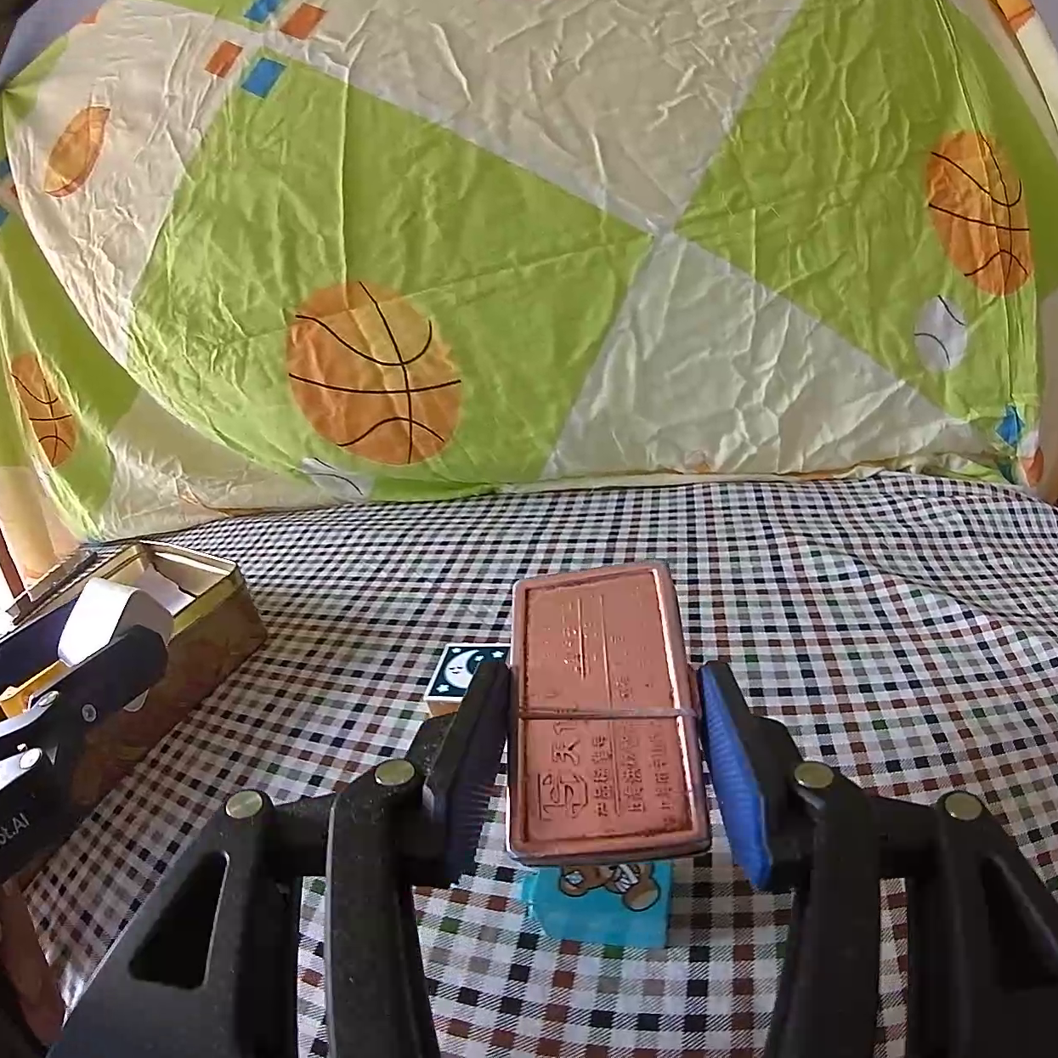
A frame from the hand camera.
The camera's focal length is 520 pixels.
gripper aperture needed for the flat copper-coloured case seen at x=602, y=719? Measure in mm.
approx. 40 mm
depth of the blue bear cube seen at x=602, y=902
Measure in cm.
approx. 11.6 cm
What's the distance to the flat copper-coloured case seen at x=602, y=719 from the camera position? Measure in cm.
approx. 10.8 cm
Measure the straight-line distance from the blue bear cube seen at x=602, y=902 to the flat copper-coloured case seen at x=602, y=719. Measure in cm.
approx. 5.9 cm
